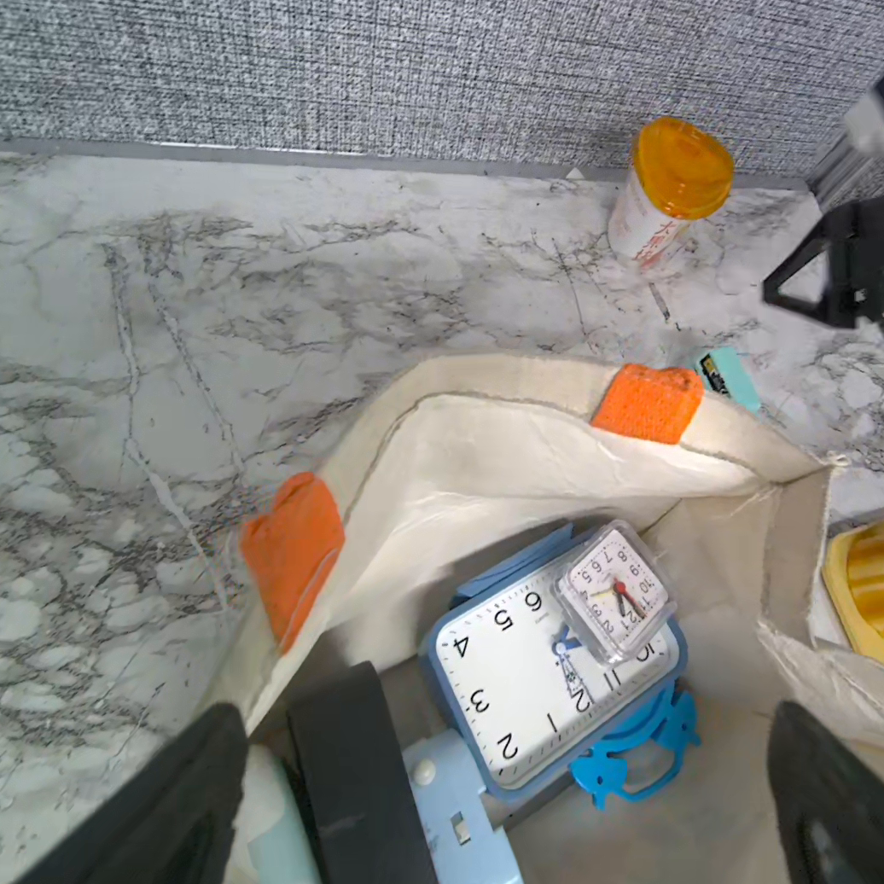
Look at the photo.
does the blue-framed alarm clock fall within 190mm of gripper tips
No.
